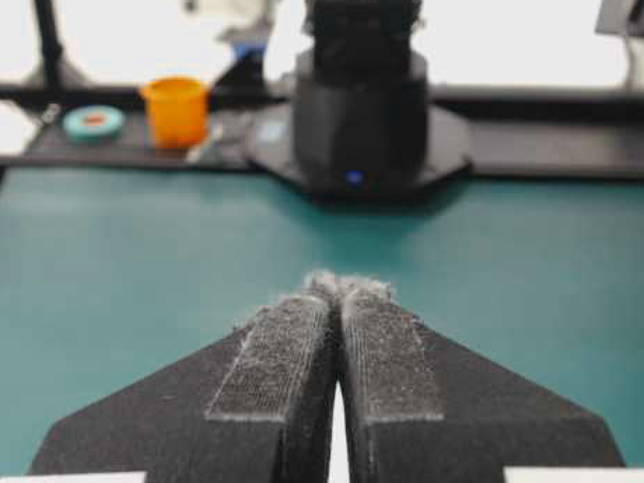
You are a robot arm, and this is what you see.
In reality, the orange cup is 2.2 inches wide.
From the viewpoint of this photo, the orange cup is 33.5 inches away.
